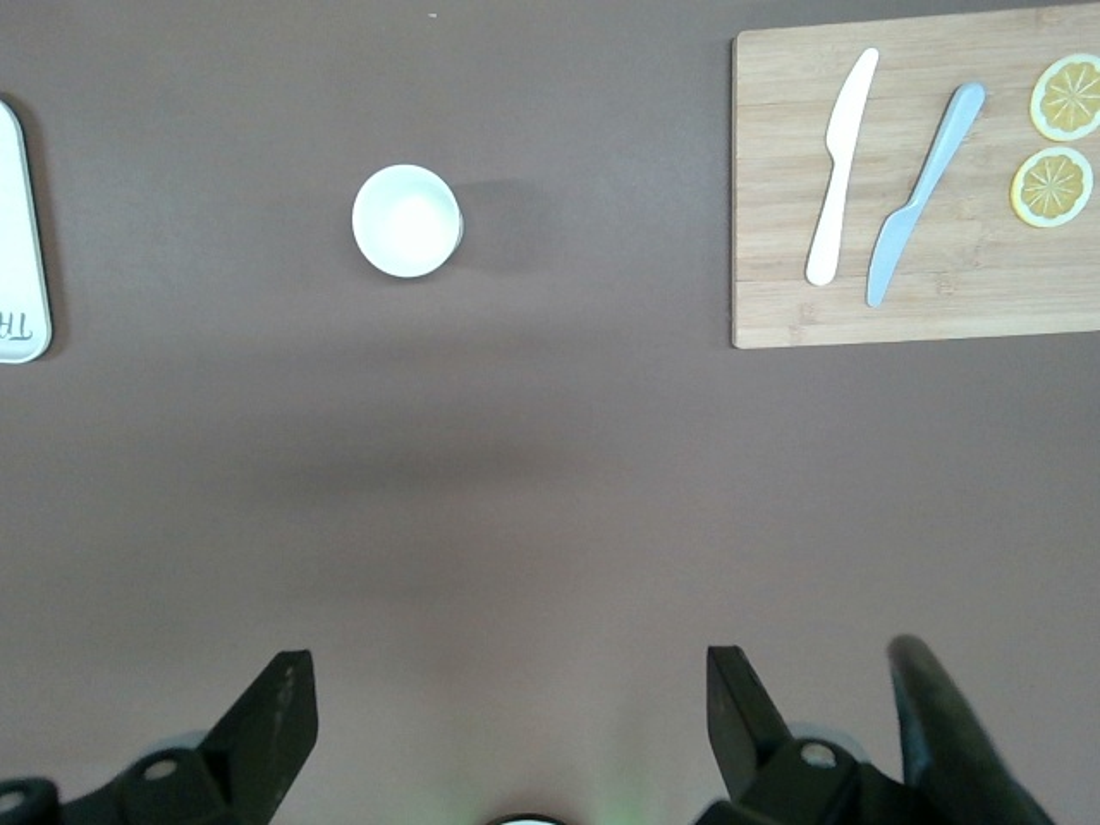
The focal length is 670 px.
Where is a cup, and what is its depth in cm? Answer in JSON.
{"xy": [406, 215], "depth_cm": 48.3}
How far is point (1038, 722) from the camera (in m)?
0.636
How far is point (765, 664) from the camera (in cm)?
63.0
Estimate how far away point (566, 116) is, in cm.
52.1
